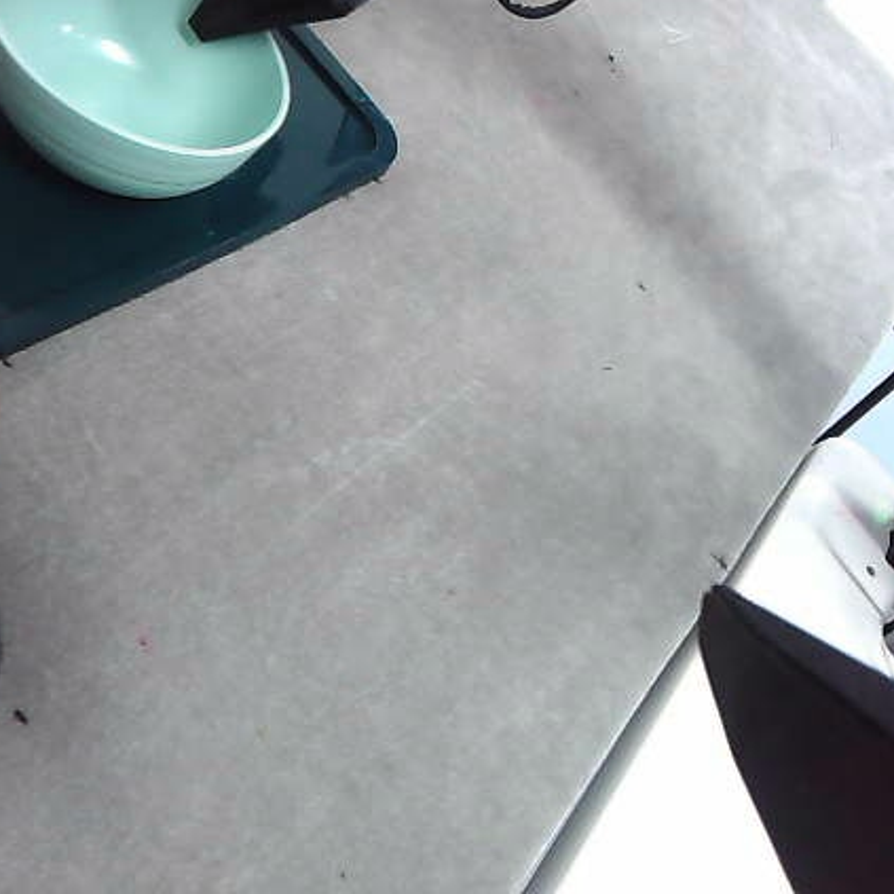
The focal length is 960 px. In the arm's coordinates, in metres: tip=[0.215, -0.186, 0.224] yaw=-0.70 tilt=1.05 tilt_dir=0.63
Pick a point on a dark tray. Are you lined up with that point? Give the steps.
Dark tray: pixel (22, 250)
Where the gripper would land if it went straight down: (86, 888)
Gap right in the picture ≈ -0.061 m
Gap up in the picture ≈ 0.211 m
Picture right, in the arm's axes = (cos(yaw), sin(yaw)) = (cos(-0.70), sin(-0.70)) = (0.765, -0.644)
Picture up, in the arm's axes = (-sin(yaw), cos(yaw)) = (0.644, 0.765)
Move = gap right * picture right + gap up * picture up = -0.061 * (0.765, -0.644) + 0.211 * (0.644, 0.765) = (0.089, 0.201) m
Target = tip + move = (0.215, -0.186) + (0.089, 0.201) = (0.304, 0.015) m
Distance to move = sqrt(0.089^2 + 0.201^2) = 0.220 m
Lined up (within 0.02 m)? 0.220 >= 0.02, so no
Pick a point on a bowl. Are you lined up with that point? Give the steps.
Bowl: pixel (138, 106)
Where the gripper would land if it went straight down: (86, 888)
Gap right in the picture ≈ -0.031 m, after correcting for the viewing angle (in raw pixels, the point is right of the landing spot)
Gap up in the picture ≈ 0.302 m
Picture right, in the arm's axes = (cos(yaw), sin(yaw)) = (cos(-0.70), sin(-0.70)) = (0.765, -0.644)
Picture up, in the arm's axes = (-sin(yaw), cos(yaw)) = (0.644, 0.765)
Move = gap right * picture right + gap up * picture up = -0.031 * (0.765, -0.644) + 0.302 * (0.644, 0.765) = (0.171, 0.251) m
Target = tip + move = (0.215, -0.186) + (0.171, 0.251) = (0.386, 0.065) m
Distance to move = sqrt(0.171^2 + 0.251^2) = 0.304 m
Lined up (within 0.02 m)? 0.304 >= 0.02, so no
